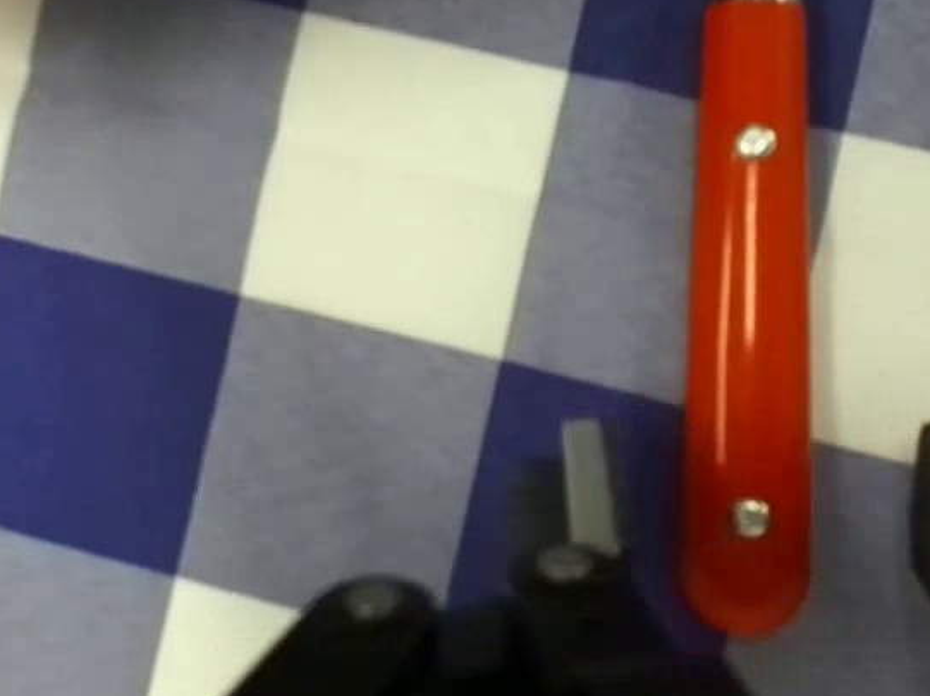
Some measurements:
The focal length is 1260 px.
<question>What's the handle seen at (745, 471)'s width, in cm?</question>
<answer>1.6 centimeters</answer>
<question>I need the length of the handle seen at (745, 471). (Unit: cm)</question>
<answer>Roughly 8.6 centimeters at its longest.</answer>
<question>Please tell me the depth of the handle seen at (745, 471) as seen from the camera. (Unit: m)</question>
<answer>Approximately 0.168 meters.</answer>
